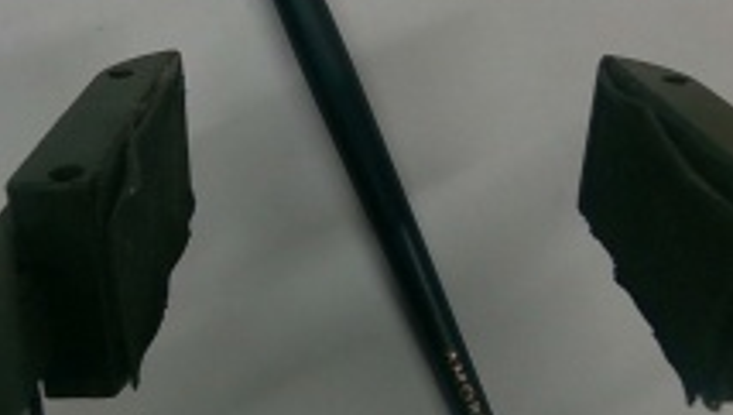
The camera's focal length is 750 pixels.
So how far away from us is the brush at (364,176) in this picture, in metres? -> Around 0.125 m
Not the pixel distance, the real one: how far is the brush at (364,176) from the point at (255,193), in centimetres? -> Around 1.9 cm
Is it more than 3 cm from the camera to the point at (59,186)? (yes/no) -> Yes
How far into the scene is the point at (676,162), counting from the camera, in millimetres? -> Around 85 mm
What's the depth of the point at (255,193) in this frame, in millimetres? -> Around 125 mm
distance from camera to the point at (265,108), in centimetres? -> Around 12.3 cm
